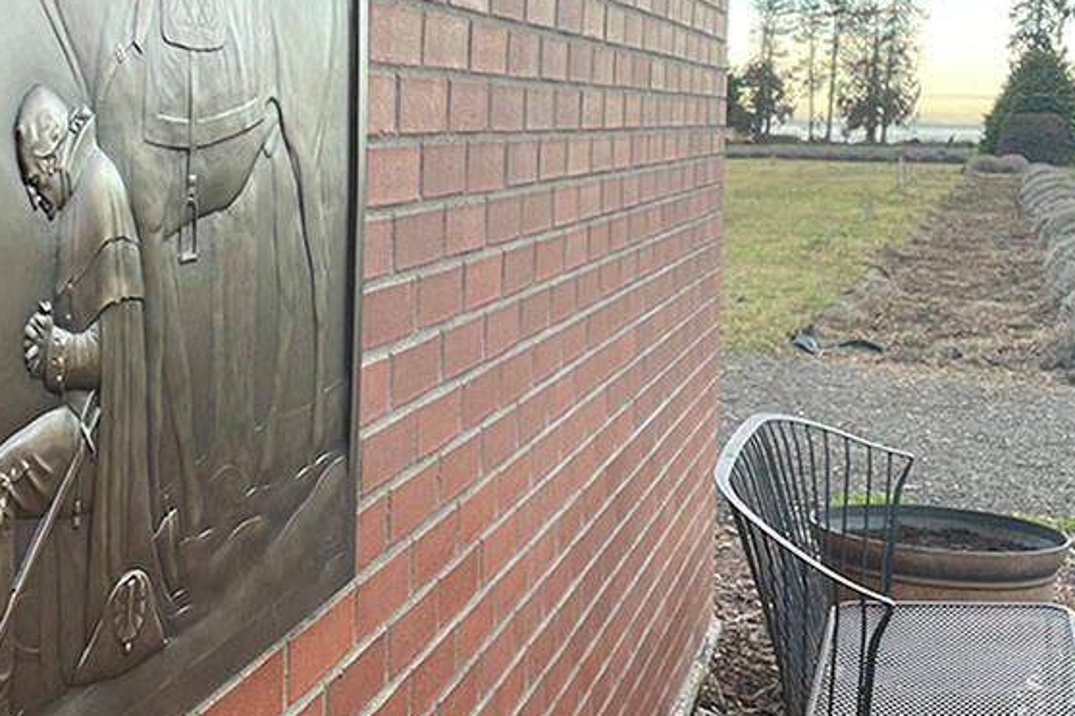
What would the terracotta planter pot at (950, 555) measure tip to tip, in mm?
Roughly 456 mm at its longest.
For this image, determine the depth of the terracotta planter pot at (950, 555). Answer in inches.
It's about 132.5 in away.
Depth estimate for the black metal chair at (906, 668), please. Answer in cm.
That's 293.6 cm.
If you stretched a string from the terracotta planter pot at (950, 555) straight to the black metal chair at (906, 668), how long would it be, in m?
0.493 m or so.
